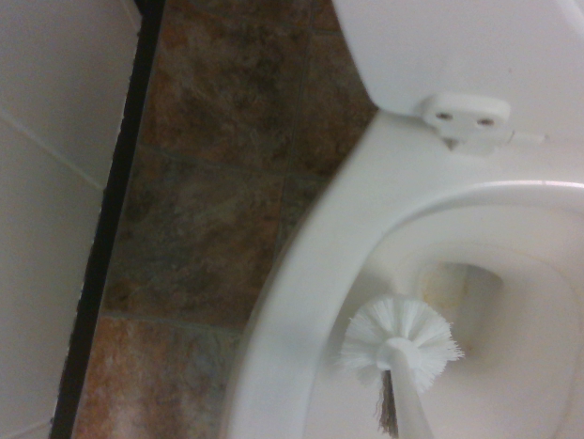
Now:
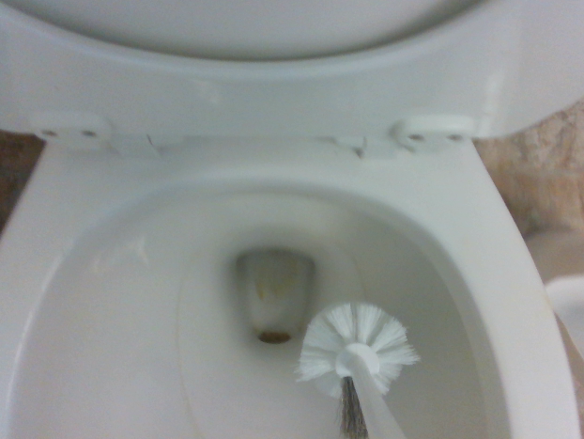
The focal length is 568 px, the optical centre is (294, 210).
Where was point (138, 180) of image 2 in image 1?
[467, 176]
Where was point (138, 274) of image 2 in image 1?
[379, 271]
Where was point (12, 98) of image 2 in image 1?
[446, 73]
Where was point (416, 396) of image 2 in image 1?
out of view
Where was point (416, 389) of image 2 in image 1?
out of view
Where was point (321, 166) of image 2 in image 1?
out of view
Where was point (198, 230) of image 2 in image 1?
[423, 234]
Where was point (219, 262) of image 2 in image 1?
[412, 269]
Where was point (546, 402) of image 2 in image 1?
out of view
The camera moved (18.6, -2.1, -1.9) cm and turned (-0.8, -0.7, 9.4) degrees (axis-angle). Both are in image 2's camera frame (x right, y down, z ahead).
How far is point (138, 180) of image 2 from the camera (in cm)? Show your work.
Match in image 1: (467, 176)
Lens distortion: small
Corrected for the turn = (467, 176) rotated by (0.8, 0.7, -9.4) degrees = (466, 139)
Disparity in x = 466 − 138 = 328 px
Pixels from centre = 466 − 294 = 172 px
Depth = (focal length × move right − pixels from centre × move ahead) ÷ disparity = (568 × 18.6 − 172 × (-1.9)) ÷ 328 = (10564.8 − (-326.8)) ÷ 328 = 10891.6 ÷ 328 = 33.2 cm
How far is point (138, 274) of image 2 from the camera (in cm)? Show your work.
Match in image 1: (379, 271)
Lens distortion: small
Corrected for the turn = (379, 271) rotated by (0.8, 0.7, -9.4) degrees = (394, 248)
Disparity in x = 394 − 138 = 256 px
Pixels from centre = 394 − 294 = 100 px
Depth = (focal length × move right − pixels from centre × move ahead) ÷ disparity = (568 × 18.6 − 100 × (-1.9)) ÷ 256 = (10564.8 − (-190)) ÷ 256 = 10754.8 ÷ 256 = 42.0 cm
